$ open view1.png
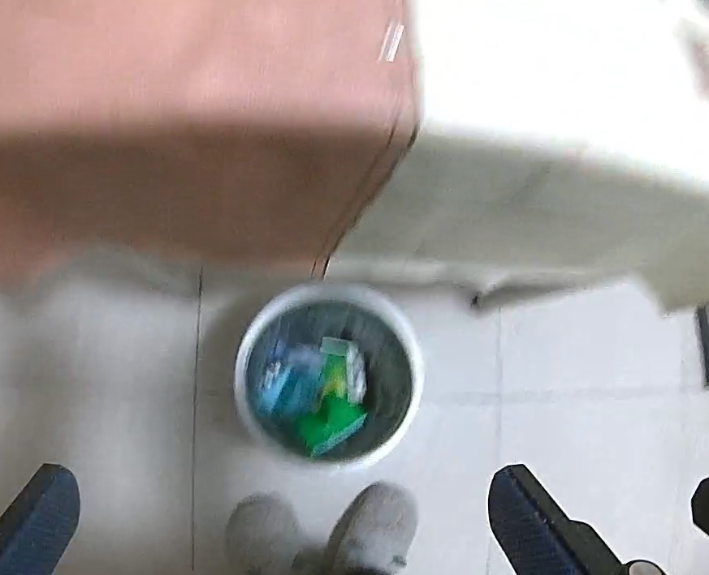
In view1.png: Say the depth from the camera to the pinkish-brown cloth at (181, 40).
The camera is 0.263 m from the pinkish-brown cloth at (181, 40).
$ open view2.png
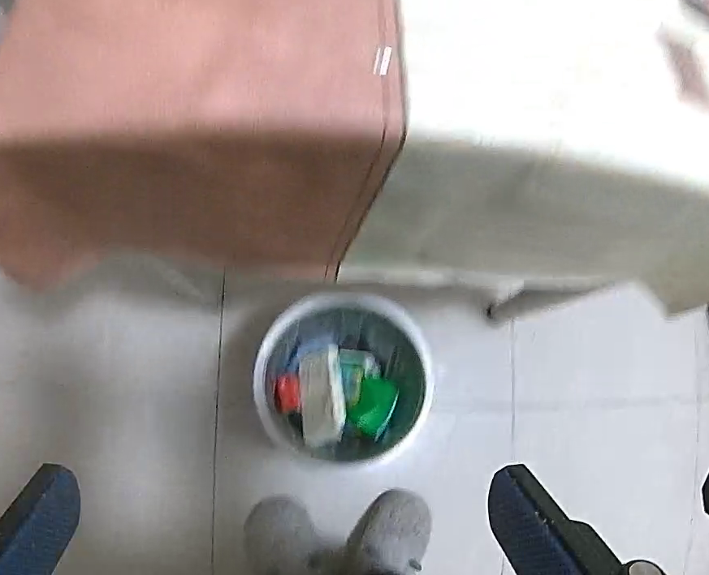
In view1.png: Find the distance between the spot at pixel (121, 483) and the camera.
Close to 0.817 m.
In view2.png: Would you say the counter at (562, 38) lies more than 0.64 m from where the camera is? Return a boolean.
False
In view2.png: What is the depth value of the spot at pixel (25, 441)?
0.832 m or so.
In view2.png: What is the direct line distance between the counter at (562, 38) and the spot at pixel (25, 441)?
That's roughly 1.106 m.
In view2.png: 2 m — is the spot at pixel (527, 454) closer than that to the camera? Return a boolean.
True
